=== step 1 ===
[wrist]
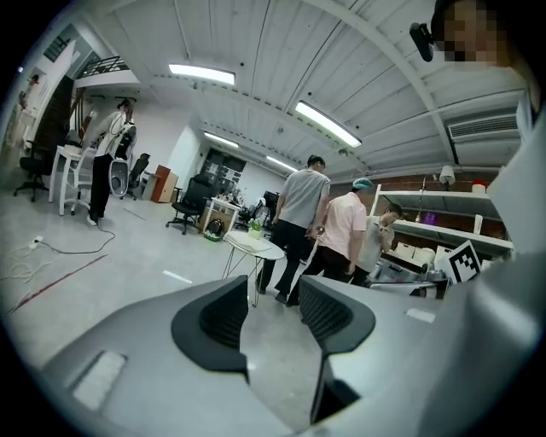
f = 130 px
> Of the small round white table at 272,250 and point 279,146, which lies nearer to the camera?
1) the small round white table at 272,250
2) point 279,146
1)
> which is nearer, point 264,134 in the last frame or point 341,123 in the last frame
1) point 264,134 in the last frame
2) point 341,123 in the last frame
2)
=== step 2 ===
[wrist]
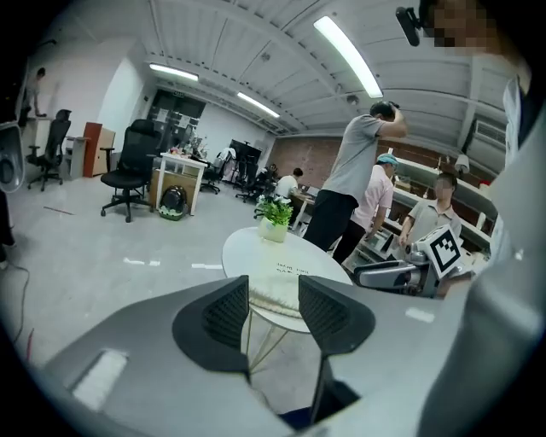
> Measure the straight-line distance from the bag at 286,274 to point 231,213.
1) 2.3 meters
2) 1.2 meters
1)
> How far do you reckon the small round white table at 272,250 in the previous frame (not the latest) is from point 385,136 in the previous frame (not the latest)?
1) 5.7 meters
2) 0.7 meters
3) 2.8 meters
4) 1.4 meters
3)
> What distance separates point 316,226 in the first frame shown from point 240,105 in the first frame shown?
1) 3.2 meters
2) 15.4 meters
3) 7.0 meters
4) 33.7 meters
1)
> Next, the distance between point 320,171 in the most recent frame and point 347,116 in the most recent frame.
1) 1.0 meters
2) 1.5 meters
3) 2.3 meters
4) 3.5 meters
2)
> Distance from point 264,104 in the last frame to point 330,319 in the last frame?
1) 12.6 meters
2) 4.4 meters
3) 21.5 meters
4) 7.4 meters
2)
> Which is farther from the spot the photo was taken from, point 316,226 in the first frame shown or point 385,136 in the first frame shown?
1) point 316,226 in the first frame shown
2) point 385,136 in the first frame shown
2)
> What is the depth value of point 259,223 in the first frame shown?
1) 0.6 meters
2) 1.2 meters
2)
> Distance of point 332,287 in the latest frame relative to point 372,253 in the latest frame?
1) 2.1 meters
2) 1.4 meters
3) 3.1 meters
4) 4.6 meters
1)
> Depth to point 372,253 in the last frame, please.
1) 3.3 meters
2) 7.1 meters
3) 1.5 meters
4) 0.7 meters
3)
